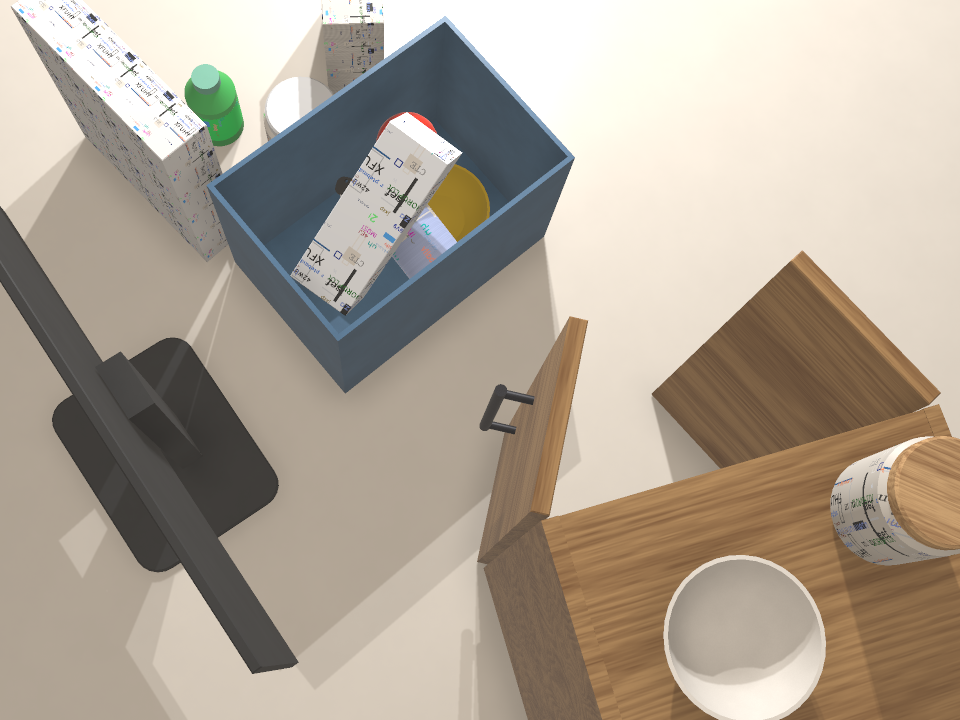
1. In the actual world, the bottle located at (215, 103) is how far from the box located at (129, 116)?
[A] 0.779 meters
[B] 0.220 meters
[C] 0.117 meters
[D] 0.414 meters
[B] 0.220 meters
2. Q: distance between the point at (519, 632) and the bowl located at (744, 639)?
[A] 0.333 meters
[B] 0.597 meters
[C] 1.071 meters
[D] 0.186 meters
[A] 0.333 meters
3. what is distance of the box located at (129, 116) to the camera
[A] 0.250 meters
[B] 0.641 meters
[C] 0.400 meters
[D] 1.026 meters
[D] 1.026 meters
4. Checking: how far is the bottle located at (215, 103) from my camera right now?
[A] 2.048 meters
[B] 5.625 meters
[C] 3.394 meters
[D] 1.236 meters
[D] 1.236 meters
